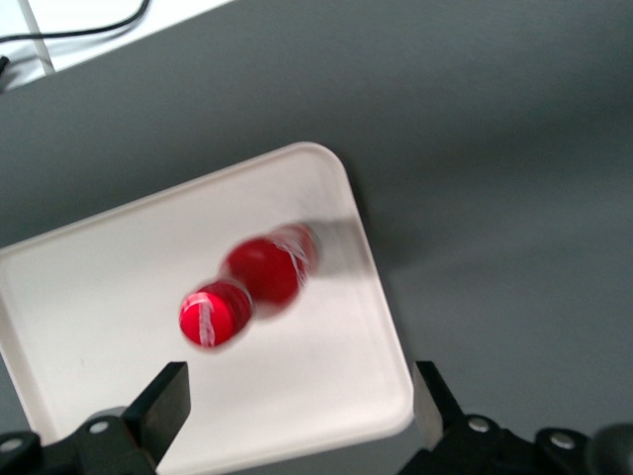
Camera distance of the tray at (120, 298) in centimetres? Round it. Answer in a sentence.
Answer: Relative to the camera, the tray at (120, 298) sits at a depth of 36 centimetres.
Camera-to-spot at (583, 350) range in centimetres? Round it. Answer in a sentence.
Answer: Relative to the camera, the spot at (583, 350) sits at a depth of 32 centimetres.
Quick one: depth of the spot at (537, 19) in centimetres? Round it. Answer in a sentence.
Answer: The photo places the spot at (537, 19) at a depth of 29 centimetres.
